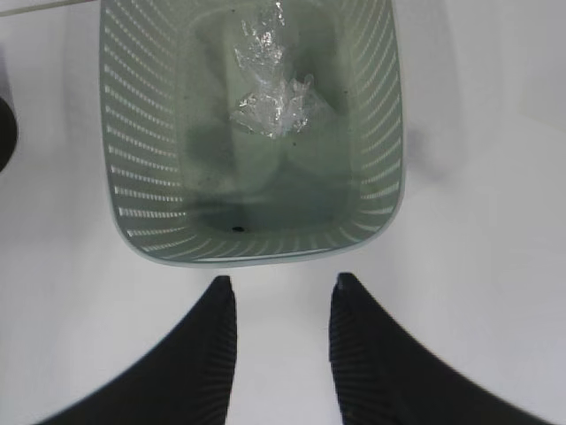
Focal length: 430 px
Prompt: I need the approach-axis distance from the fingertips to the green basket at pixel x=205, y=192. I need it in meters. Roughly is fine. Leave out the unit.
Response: 0.18

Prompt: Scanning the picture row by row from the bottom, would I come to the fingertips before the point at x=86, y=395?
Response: no

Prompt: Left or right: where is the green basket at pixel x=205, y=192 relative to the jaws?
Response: left

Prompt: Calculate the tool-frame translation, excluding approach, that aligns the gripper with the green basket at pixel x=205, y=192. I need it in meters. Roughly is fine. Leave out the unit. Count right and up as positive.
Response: [-0.05, -0.05]

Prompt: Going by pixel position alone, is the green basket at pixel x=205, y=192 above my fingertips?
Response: yes

